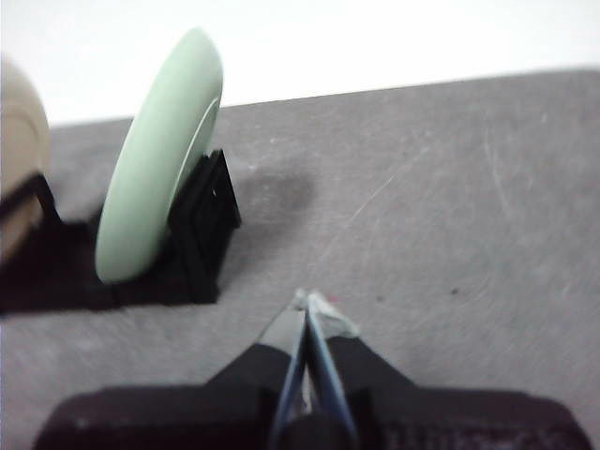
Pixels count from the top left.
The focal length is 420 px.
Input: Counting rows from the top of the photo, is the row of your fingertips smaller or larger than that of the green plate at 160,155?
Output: The row number is larger for the fingertips.
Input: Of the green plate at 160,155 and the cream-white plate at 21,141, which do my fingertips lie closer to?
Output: That's the green plate.
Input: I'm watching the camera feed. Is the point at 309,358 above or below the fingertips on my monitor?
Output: The point at 309,358 appears below the fingertips in the picture.
